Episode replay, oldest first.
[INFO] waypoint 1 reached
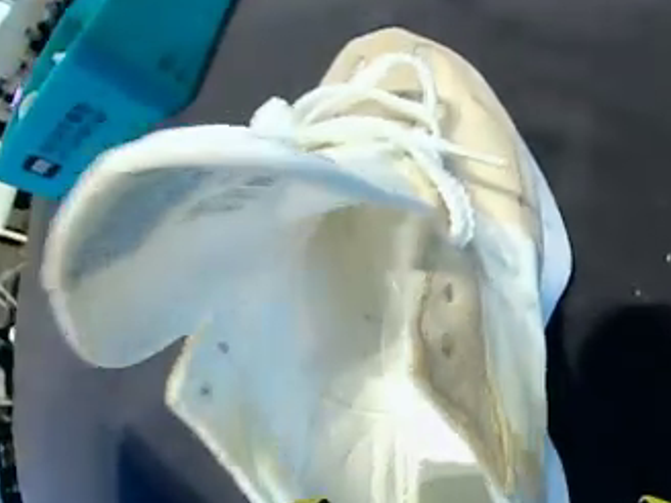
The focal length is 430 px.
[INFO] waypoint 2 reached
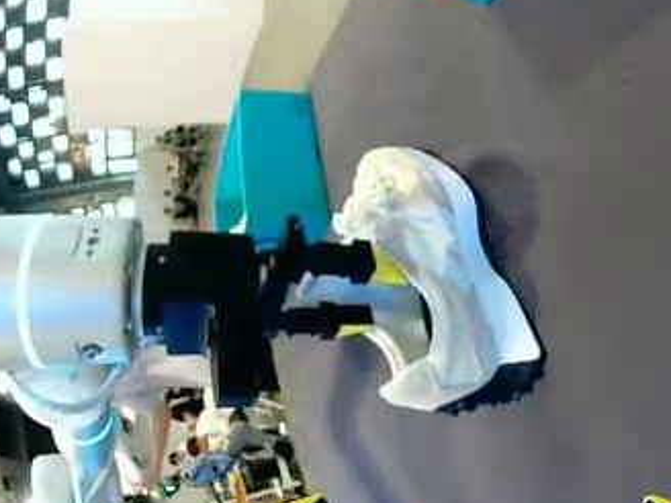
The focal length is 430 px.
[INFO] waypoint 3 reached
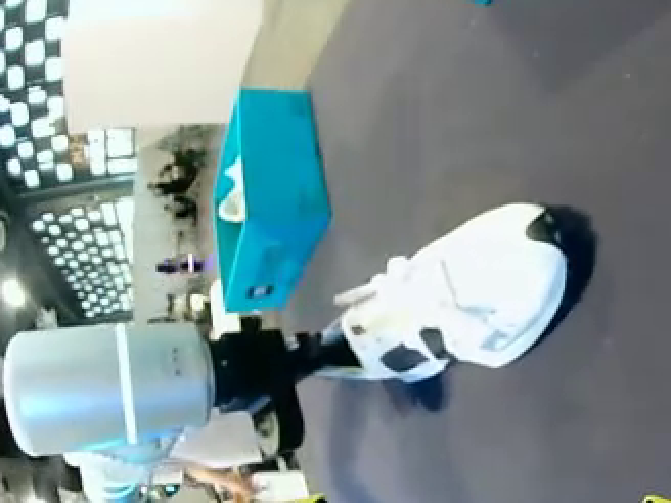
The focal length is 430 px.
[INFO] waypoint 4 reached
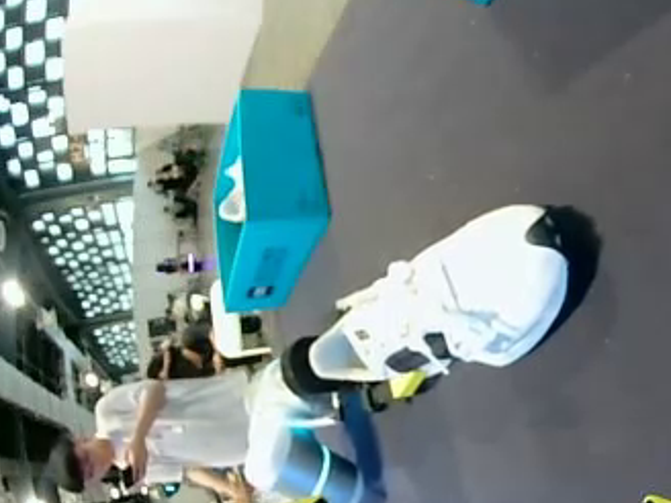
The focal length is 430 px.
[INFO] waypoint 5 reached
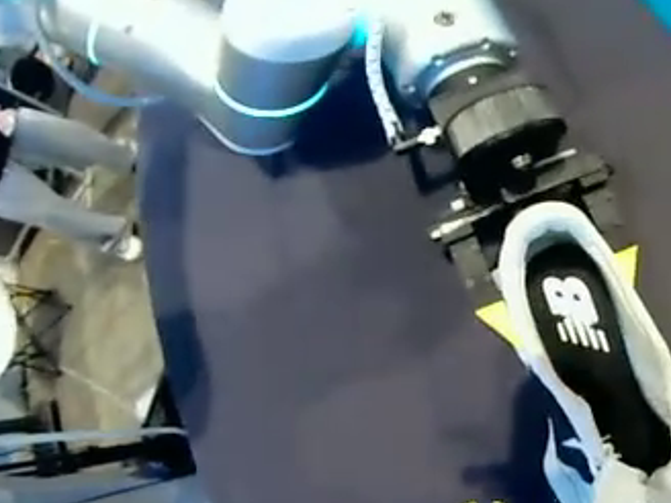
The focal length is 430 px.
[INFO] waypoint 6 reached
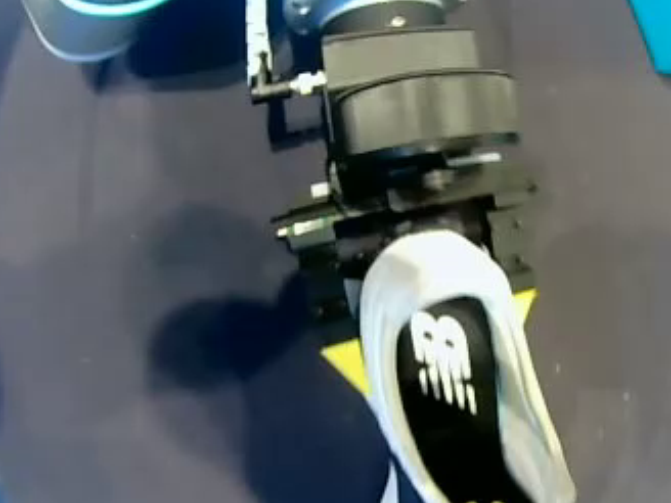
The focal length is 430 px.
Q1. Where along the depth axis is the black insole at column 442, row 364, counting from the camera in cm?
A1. 22.1 cm.

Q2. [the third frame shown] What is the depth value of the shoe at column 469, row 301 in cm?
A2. 29.0 cm.

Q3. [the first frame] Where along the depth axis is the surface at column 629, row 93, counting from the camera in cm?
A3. 17.0 cm.

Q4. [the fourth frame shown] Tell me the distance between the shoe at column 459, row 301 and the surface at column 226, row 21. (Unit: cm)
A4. 627.9 cm.

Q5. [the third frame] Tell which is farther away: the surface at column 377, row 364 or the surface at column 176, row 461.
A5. The surface at column 176, row 461.

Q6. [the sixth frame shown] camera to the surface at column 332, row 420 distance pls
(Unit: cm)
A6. 25.8 cm.

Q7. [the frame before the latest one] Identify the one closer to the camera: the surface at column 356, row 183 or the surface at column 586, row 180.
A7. The surface at column 586, row 180.

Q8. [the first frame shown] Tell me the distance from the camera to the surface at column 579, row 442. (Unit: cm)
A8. 14.2 cm.

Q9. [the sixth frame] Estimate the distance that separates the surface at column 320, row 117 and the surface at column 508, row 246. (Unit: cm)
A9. 14.4 cm.

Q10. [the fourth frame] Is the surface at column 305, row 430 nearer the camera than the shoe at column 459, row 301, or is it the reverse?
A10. The shoe at column 459, row 301.

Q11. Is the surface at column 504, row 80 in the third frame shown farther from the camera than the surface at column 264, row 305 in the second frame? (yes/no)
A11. Yes.

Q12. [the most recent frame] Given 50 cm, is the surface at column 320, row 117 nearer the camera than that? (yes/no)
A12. Yes.

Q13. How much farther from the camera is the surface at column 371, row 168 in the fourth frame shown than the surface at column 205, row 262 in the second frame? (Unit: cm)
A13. 29.6 cm.

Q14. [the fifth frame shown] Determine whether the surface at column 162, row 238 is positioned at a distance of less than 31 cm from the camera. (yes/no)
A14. No.

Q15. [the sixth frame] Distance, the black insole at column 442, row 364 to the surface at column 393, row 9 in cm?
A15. 18.2 cm.

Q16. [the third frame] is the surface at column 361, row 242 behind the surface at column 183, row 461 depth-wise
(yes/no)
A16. No.

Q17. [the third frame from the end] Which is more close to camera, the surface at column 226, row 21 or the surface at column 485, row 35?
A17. The surface at column 485, row 35.

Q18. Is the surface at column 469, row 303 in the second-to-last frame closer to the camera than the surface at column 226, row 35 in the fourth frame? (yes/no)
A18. Yes.

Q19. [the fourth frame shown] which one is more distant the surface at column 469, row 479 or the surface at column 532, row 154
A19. The surface at column 469, row 479.

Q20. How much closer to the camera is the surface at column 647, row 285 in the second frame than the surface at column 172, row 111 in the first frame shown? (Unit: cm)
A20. 17.5 cm.

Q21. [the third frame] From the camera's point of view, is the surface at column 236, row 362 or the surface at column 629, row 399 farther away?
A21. The surface at column 236, row 362.

